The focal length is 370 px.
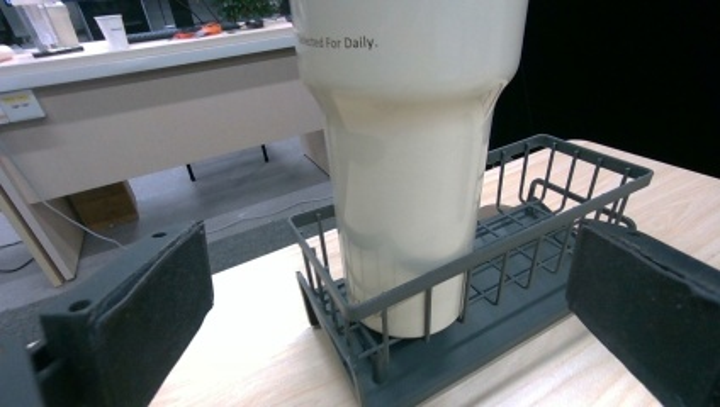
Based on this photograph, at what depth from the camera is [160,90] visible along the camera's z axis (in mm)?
1234

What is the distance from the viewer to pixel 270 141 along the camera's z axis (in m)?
1.513

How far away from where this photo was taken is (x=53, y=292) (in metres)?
1.308

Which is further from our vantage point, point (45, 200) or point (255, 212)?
point (255, 212)

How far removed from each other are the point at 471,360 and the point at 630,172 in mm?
173

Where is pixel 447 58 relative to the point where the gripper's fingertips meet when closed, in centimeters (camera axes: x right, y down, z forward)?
(2.1, -5.8, 1.3)

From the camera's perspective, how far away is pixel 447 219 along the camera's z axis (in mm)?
176

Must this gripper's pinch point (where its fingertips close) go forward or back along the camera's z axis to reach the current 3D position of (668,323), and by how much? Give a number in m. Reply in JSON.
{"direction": "back", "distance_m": 0.048}

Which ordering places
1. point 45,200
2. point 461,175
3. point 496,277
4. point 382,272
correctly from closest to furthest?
point 461,175
point 382,272
point 496,277
point 45,200

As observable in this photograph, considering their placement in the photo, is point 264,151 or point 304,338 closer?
point 304,338

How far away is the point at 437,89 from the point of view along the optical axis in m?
0.133

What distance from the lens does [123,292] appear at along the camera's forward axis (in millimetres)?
61

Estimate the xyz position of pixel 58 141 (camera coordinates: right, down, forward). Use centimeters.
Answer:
(-96.4, -19.9, 116.9)

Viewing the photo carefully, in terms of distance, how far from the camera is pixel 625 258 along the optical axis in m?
0.074

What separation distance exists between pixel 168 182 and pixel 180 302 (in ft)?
7.201

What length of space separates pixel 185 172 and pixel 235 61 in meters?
1.042

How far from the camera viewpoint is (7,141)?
1110 millimetres

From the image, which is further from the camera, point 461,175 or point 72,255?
point 72,255

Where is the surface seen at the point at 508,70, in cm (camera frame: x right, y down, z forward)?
(5.8, -5.2, 14.2)

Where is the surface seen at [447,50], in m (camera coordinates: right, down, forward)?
(0.030, -0.052, 0.125)

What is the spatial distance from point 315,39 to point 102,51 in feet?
4.429

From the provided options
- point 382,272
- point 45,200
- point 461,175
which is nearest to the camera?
point 461,175

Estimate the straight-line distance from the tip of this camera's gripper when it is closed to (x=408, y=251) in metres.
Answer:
0.071

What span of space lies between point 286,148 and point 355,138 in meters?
2.222

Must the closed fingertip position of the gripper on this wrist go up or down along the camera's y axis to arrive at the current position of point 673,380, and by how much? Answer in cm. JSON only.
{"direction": "down", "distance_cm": 2.4}

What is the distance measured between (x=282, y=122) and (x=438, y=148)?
142.1 cm

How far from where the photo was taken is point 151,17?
11.202ft
